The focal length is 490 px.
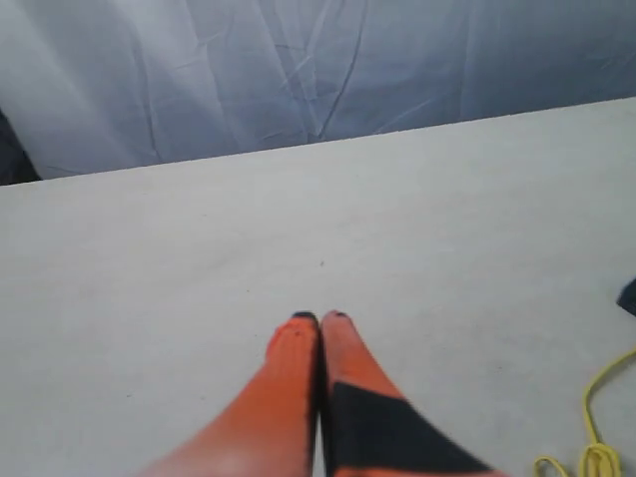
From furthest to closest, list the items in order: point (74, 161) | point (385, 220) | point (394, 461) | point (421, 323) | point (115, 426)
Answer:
point (74, 161), point (385, 220), point (421, 323), point (115, 426), point (394, 461)

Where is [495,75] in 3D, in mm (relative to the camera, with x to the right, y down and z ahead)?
(292, -268, 802)

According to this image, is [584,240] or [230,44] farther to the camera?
[230,44]

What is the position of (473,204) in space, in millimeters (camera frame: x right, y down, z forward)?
(184, -41, 582)

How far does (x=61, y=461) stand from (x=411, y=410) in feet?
1.345

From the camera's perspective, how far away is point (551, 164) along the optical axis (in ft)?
2.061

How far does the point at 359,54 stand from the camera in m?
0.751

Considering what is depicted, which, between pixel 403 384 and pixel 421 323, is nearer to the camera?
pixel 403 384

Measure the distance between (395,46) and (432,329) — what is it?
478 millimetres

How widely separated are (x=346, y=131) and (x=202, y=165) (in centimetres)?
27.7

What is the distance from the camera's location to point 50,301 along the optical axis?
51.4cm

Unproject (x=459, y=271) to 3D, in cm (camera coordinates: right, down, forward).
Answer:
(14.5, 3.4, 50.8)

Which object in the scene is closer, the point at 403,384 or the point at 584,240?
the point at 403,384

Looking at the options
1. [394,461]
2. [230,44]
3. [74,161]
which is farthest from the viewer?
[74,161]

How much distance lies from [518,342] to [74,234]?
0.498m

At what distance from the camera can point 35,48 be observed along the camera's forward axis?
663 mm

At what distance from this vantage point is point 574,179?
0.604 meters

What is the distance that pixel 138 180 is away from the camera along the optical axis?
65.8 centimetres

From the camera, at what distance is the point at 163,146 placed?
801 mm

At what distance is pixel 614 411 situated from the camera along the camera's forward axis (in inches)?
15.52

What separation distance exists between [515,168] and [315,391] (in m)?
0.598

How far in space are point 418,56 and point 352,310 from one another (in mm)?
472

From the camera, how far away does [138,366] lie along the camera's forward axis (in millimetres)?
452
